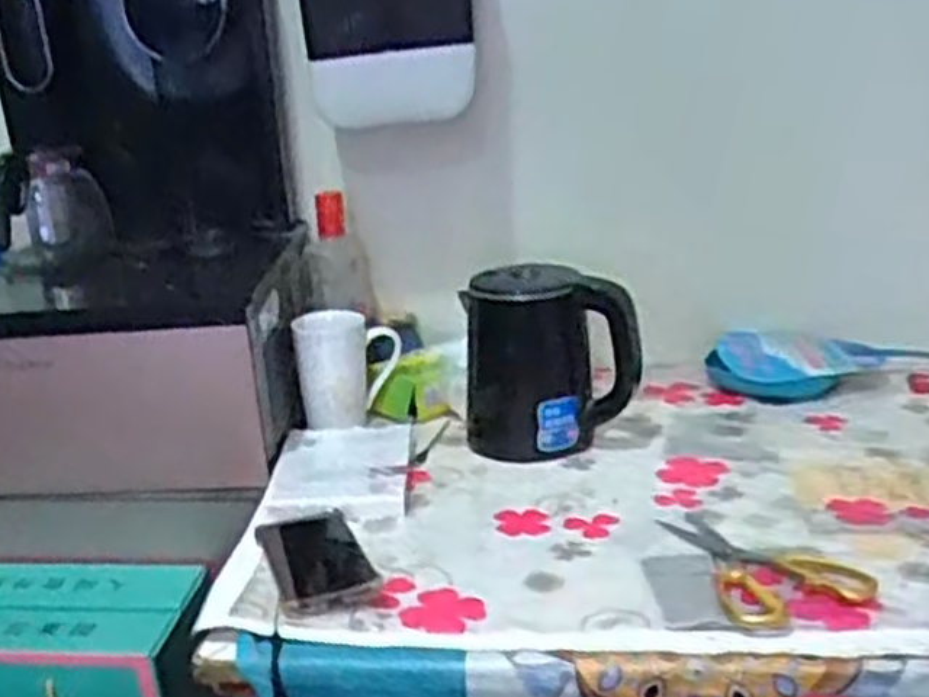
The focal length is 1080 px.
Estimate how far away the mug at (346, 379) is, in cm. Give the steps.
Edge pixels: (344, 310), (344, 429)
True size across the line of sight ≈ 12.9 cm
Apparent size = 429 − 310 = 119 px
Distance from the camera = focal length × true size / apparent size = 1080 × 12.9 / 119 = 117.1 cm
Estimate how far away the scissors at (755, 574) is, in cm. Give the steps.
Edge pixels: (658, 521), (877, 593)
True size across the line of sight ≈ 17.9 cm
Apparent size = √((877 − 658)² + (593 − 521)²) = 231 px
Distance from the camera = focal length × true size / apparent size = 1080 × 17.9 / 231 = 83.7 cm
